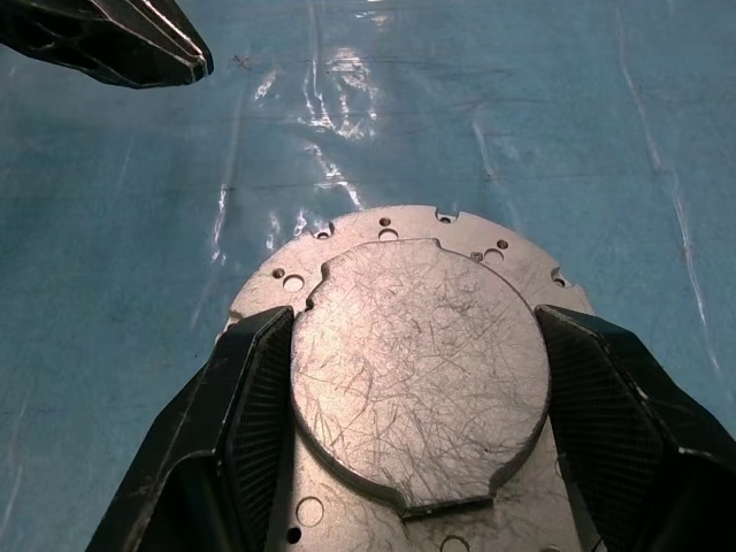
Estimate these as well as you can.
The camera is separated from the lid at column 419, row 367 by 9 centimeters.
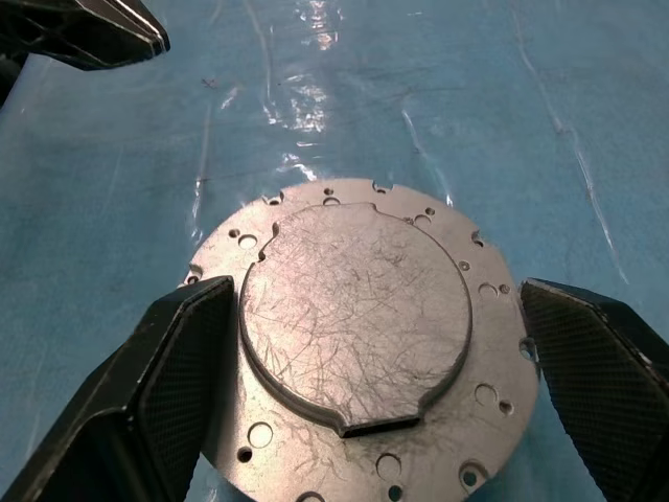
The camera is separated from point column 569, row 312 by 8 centimeters.
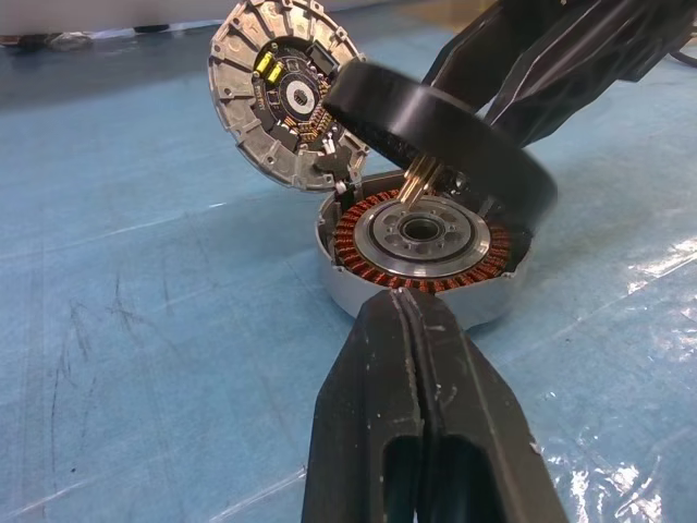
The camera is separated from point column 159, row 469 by 14 centimeters.
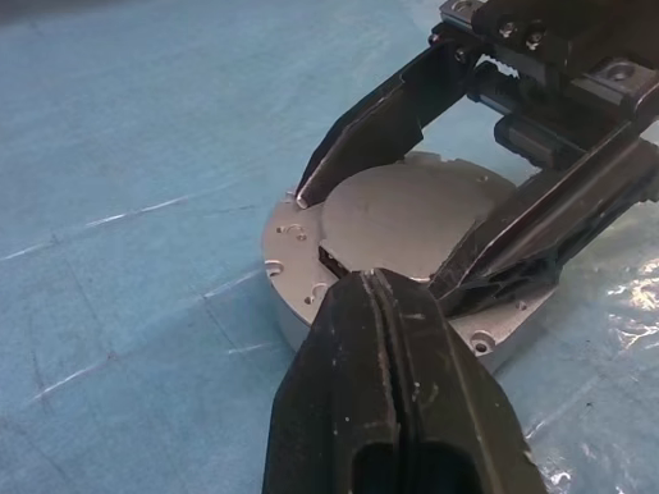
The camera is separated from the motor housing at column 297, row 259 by 16 centimeters.
